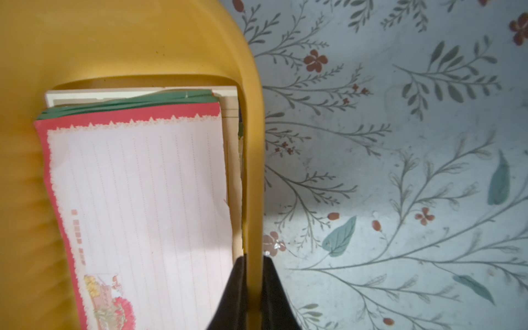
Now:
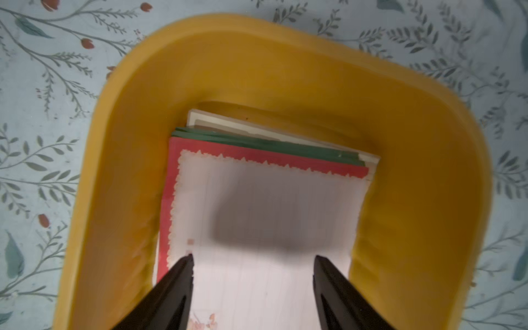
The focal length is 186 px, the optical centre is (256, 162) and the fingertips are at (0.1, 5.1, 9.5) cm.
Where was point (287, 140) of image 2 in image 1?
[132, 96]
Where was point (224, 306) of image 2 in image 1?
[121, 268]
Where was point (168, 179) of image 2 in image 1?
[44, 160]
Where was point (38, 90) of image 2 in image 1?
out of view
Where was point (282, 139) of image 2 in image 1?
[128, 96]
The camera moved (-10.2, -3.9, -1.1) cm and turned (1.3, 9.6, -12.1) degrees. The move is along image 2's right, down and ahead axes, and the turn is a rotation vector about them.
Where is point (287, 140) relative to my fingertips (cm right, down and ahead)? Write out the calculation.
In image 1: (132, 96)
Lens distortion: small
Without the rotation = (132, 96) rotated by (-1.3, -9.6, 12.1) degrees = (102, 61)
Disparity in x = 102 - 287 = -185 px
Pixels from centre = 102 - 256 = -154 px
Depth = (focal length * move right - pixels from centre * move ahead) / disparity = (186 * (-10.2) - (-154) * (-1.1)) / (-185) = (-1897.2 - 169.4) / (-185) = -2066.6 / (-185) = 11.2 cm
Right of the camera = (x - centre x) * depth / focal length = (287 - 256) * 11.2 / 186 = 1.9 cm
Down from the camera = (y - centre y) * depth / focal length = (140 - 162) * 11.2 / 186 = -1.3 cm
From the fingertips = (right, down, depth) - fingertips = (1.9, -1.3, 11.2) - (0.1, 5.1, 9.5) = (1.8, -6.4, 1.7) cm
Between the fingers? no
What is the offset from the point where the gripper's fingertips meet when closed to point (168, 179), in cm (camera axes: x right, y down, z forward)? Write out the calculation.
In image 1: (44, 160)
Lens distortion: small
Without the rotation = (44, 160) rotated by (-1.3, -9.6, 12.1) degrees = (-38, 105)
Disparity in x = -38 - 168 = -206 px
Pixels from centre = -38 - 256 = -294 px
Depth = (focal length * move right - pixels from centre * move ahead) / disparity = (186 * (-10.2) - (-294) * (-1.1)) / (-206) = (-1897.2 - 323.4) / (-206) = -2220.6 / (-206) = 10.8 cm
Right of the camera = (x - centre x) * depth / focal length = (168 - 256) * 10.8 / 186 = -5.1 cm
Down from the camera = (y - centre y) * depth / focal length = (179 - 162) * 10.8 / 186 = 1.0 cm
From the fingertips = (right, down, depth) - fingertips = (-5.1, 1.0, 10.8) - (0.1, 5.1, 9.5) = (-5.2, -4.1, 1.3) cm
Between the fingers? no
